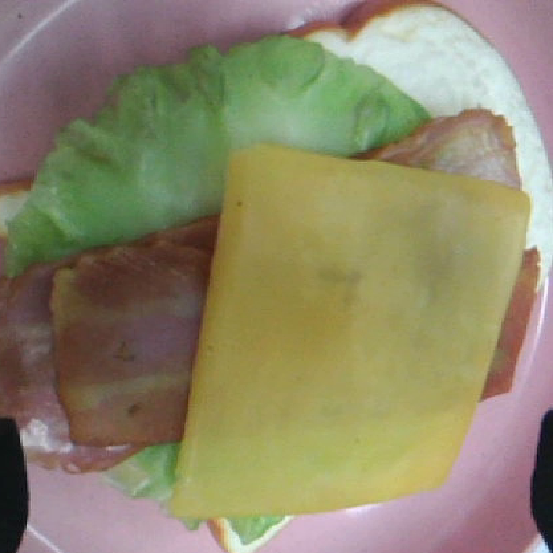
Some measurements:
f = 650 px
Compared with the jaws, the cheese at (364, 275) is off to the right.
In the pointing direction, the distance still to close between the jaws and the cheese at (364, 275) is 4 centimeters.
